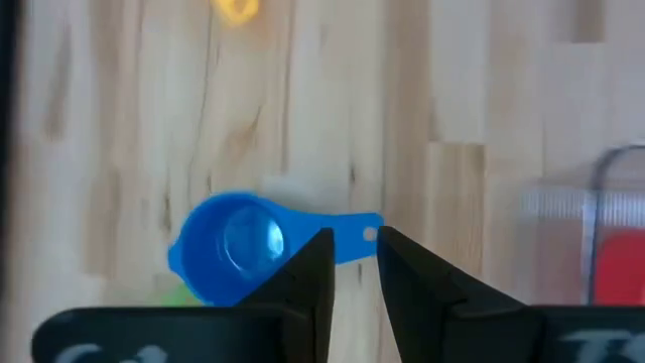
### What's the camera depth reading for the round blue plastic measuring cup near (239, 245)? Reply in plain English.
It's about 0.254 meters away.

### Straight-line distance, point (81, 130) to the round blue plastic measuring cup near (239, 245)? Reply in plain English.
I'd say 0.168 meters.

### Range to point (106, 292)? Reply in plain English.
Roughly 0.265 meters from the viewpoint.

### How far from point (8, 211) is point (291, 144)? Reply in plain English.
My estimate is 0.247 meters.

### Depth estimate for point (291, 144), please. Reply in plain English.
It's roughly 0.260 meters from the lens.

